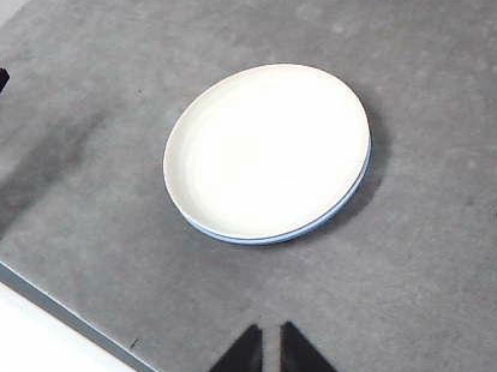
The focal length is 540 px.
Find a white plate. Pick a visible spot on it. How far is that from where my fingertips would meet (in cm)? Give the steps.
Where the fingertips would meet: pixel (273, 341), depth ≈ 12.3 cm
White plate: pixel (265, 156), depth ≈ 53.5 cm
Forward = object depth − fingertip depth = 53.5 − 12.3 = 41.2 cm
Right of the fingertips ≈ -0.4 cm
Down from the fingertips ≈ -8.4 cm
Straight-line distance = √(forward² + right² + down²) = √(41.2² + (-0.4)² + (-8.4)²) = 42.0 cm
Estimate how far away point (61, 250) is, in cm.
55.1
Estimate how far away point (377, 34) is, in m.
0.602
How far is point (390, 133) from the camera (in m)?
0.523
